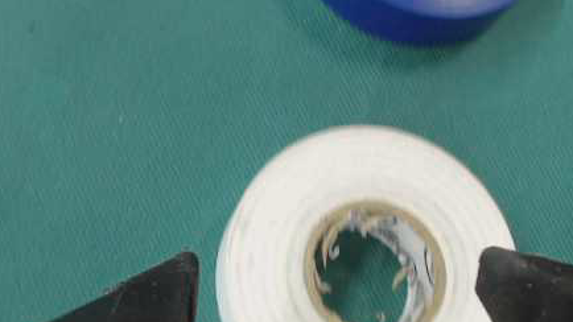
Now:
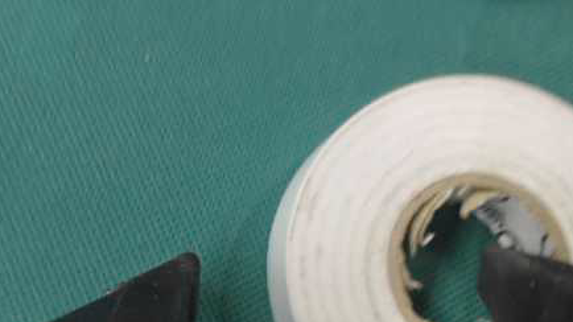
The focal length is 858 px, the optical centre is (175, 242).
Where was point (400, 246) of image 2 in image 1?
[313, 257]
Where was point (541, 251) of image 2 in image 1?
[425, 262]
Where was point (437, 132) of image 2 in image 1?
[340, 171]
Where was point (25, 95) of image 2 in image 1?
[27, 149]
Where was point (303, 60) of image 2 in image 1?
[241, 120]
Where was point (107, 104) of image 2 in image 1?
[90, 155]
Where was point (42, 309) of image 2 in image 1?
[41, 312]
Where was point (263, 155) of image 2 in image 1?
[211, 192]
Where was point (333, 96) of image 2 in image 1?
[265, 148]
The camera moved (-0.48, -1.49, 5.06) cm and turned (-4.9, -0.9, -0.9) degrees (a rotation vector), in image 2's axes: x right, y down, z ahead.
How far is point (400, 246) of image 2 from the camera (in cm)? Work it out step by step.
Match in image 1: (313, 257)
Lens distortion: small
Without the rotation = (313, 257) rotated by (4.9, 0.9, 0.9) degrees = (327, 186)
Disparity in x = 327 − 400 = -73 px
Pixels from centre = 327 − 175 = 152 px
Depth = (focal length × move right − pixels from centre × move ahead) ÷ disparity = (858 × (-0.48) − 152 × 5.06) ÷ (-73) = (-411.84 − 769.12) ÷ (-73) = -1180.96 ÷ (-73) = 16.2 cm
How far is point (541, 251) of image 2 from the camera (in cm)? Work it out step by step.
Match in image 1: (425, 262)
Lens distortion: small
Without the rotation = (425, 262) rotated by (4.9, 0.9, 0.9) degrees = (440, 193)
Disparity in x = 440 − 541 = -101 px
Pixels from centre = 440 − 175 = 265 px
Depth = (focal length × move right − pixels from centre × move ahead) ÷ disparity = (858 × (-0.48) − 265 × 5.06) ÷ (-101) = (-411.84 − 1340.9) ÷ (-101) = -1752.74 ÷ (-101) = 17.4 cm
